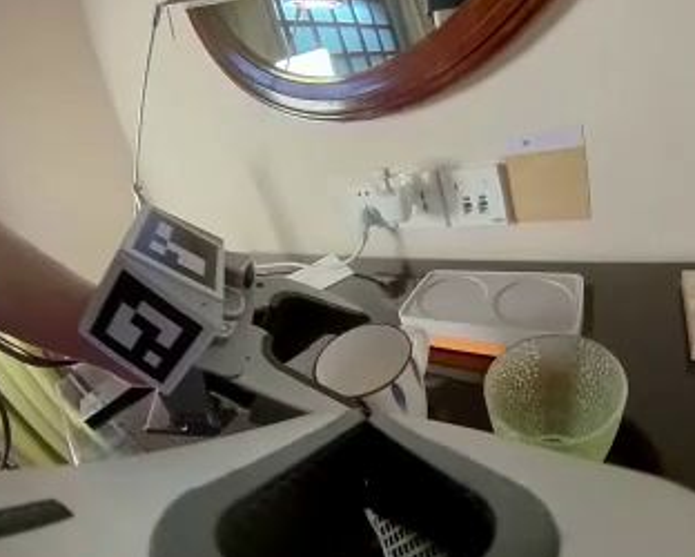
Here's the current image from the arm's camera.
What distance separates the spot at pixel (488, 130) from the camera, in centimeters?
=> Looking through the camera, the spot at pixel (488, 130) is about 37.7 cm away.
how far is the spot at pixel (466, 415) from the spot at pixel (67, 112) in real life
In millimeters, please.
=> The 3D distance between the spot at pixel (67, 112) and the spot at pixel (466, 415) comes to 1505 mm.
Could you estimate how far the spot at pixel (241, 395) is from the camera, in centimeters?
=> The spot at pixel (241, 395) has a depth from the camera of 19.0 cm.
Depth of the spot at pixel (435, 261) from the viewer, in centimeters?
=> From the viewpoint of this photo, the spot at pixel (435, 261) is 53.7 cm away.
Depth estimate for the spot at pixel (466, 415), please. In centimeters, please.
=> In this image, the depth of the spot at pixel (466, 415) is roughly 27.8 cm.
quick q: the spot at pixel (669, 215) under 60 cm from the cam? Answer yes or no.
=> Yes.
